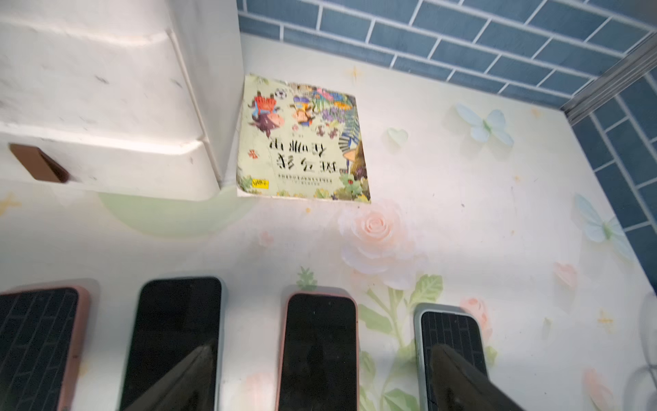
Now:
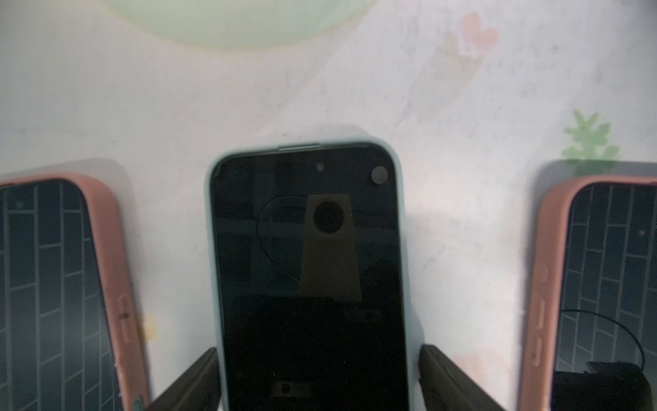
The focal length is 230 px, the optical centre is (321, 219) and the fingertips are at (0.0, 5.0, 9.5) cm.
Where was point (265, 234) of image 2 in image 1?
[163, 315]
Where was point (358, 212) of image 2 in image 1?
[205, 305]
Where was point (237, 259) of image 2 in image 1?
[147, 326]
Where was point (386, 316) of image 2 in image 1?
[211, 351]
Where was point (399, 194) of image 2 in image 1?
[222, 297]
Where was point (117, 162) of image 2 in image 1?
[97, 280]
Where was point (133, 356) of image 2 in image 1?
[71, 381]
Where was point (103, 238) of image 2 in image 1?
[80, 315]
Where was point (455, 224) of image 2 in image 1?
[253, 311]
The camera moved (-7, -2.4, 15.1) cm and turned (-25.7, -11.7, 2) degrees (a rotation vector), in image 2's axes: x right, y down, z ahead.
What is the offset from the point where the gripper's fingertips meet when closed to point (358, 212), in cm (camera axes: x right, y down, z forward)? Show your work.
Match in image 1: (205, 305)
Lens distortion: small
With the camera's turn undone = (205, 305) rotated by (25.7, 11.7, -2) degrees = (265, 198)
Shift in x = 265 − 358 = -93 px
Pixels from centre = 265 − 321 = -56 px
Depth = (focal length × move right − pixels from centre × move ahead) ÷ shift = (230 × (-7) − (-56) × 15.1) ÷ (-93) = (-1610 − (-845.6)) ÷ (-93) = -764.4 ÷ (-93) = 8.2 cm
Right of the camera = (x − centre x) × depth ÷ focal length = (358 − 321) × 8.2 ÷ 230 = 1.3 cm
Down from the camera = (y − centre y) × depth ÷ focal length = (212 − 219) × 8.2 ÷ 230 = -0.2 cm
Offset = (right, down, depth) − fingertips = (1.3, -0.2, 8.2) − (0.0, 5.0, 9.5) = (1.3, -5.2, -1.3) cm
Would closing now pinch that exact spot? no
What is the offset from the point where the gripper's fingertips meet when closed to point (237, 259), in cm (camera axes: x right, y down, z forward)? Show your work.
Match in image 1: (147, 326)
Lens distortion: small, but non-square pixels can throw off triangulation
Estimated depth ≈ 8.6 cm
Right of the camera = (x − centre x) × depth ÷ focal length = (237 − 321) × 8.6 ÷ 230 = -3.1 cm
Down from the camera = (y − centre y) × depth ÷ focal length = (259 − 219) × 8.6 ÷ 230 = 1.5 cm
Offset = (right, down, depth) − fingertips = (-3.1, 1.5, 8.6) − (0.0, 5.0, 9.5) = (-3.1, -3.5, -0.9) cm
Would closing now pinch that exact spot? no
